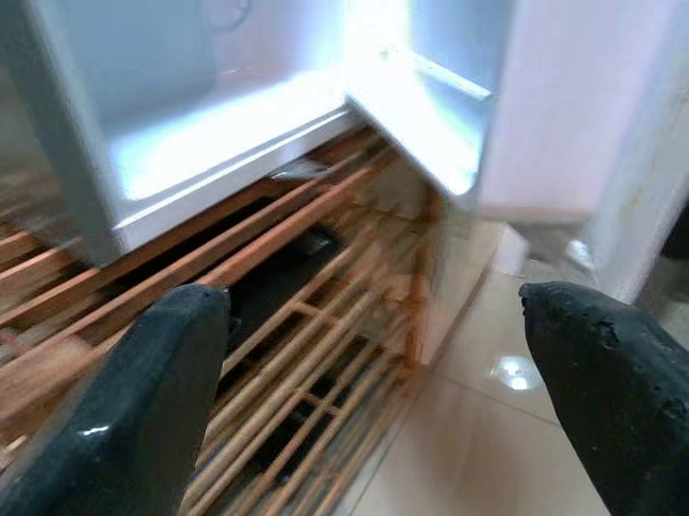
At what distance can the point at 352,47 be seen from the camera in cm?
47.4

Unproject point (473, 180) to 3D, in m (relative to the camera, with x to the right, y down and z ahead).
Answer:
(0.078, -0.042, 0.259)

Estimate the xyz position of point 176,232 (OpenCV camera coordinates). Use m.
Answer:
(-0.121, -0.013, 0.316)

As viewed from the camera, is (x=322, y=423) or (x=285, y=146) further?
(x=322, y=423)

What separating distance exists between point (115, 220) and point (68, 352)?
82 mm

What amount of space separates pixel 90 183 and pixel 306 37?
1.167 feet

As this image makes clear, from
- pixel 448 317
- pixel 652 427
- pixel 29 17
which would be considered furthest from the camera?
pixel 448 317

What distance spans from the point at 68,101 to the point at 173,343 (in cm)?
20.6

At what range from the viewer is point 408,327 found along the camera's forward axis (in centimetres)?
80.9

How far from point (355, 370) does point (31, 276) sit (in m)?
0.506

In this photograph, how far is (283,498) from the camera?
583 millimetres

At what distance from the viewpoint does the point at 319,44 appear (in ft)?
1.655

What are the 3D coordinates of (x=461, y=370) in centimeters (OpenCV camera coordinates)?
(26.2, 26.6, 96.0)

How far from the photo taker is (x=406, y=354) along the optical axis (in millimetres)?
843

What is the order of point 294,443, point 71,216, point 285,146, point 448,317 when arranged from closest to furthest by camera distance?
1. point 71,216
2. point 285,146
3. point 294,443
4. point 448,317

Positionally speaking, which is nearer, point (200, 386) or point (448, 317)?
point (200, 386)

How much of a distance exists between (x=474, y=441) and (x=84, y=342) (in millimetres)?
797

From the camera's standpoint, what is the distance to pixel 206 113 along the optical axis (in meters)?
0.425

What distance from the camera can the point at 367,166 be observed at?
0.431 meters

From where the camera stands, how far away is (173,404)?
0.068 meters

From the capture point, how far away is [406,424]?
2.876ft

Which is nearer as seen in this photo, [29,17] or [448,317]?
[29,17]

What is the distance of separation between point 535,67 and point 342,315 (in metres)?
0.389
